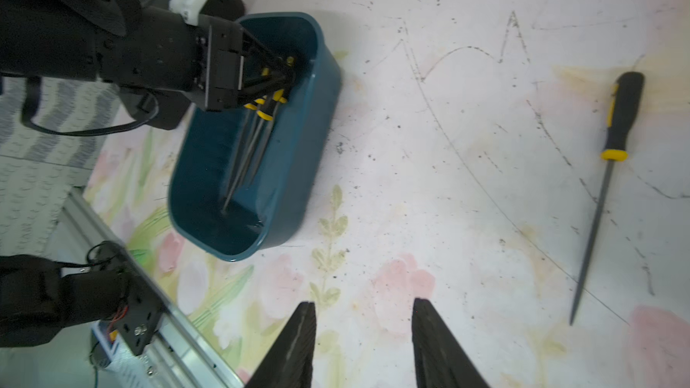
required lateral move for the shallow dark teal plastic tub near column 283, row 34	left
forward fingertip travel left to the shallow dark teal plastic tub (cm)	27.9
